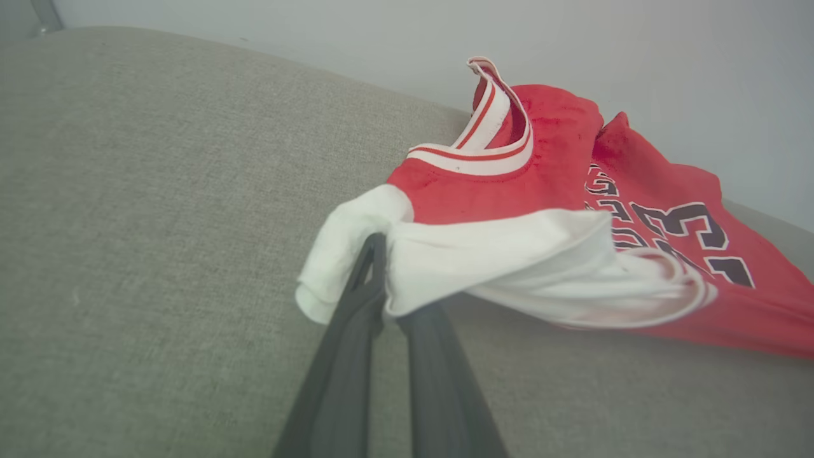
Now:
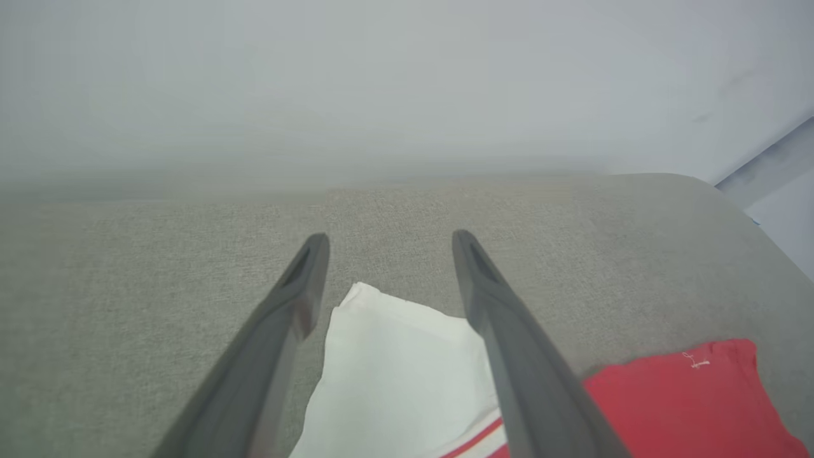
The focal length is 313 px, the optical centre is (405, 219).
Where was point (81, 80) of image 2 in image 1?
out of view
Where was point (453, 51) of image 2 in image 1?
[617, 23]
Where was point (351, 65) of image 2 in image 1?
[527, 16]
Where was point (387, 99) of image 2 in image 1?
[543, 57]
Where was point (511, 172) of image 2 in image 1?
hidden
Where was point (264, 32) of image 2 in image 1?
out of view
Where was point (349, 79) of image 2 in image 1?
[519, 29]
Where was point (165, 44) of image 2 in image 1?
out of view
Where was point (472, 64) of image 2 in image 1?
[629, 40]
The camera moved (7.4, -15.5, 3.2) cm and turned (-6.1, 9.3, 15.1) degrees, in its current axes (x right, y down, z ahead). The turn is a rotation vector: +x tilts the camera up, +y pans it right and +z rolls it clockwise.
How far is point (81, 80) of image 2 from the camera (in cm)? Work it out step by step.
Match in image 1: out of view, so can't triangulate
Estimated depth ≈ 28.9 cm
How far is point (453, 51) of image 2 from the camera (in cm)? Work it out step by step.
Match in image 1: (617, 23)
Lens distortion: too large to triangulate
Estimated depth ≈ 35.5 cm
